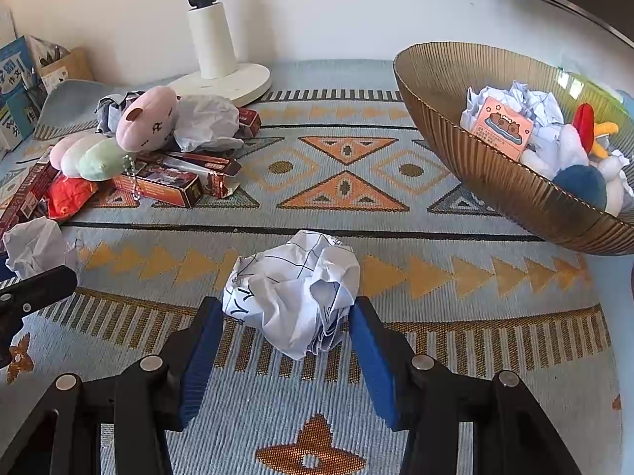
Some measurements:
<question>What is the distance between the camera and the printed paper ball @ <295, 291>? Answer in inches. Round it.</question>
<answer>~4 inches.</answer>
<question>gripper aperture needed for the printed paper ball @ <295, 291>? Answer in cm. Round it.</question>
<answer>~5 centimetres.</answer>
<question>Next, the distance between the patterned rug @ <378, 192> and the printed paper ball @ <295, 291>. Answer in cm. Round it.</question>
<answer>~12 centimetres.</answer>
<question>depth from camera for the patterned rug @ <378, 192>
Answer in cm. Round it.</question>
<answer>~20 centimetres.</answer>
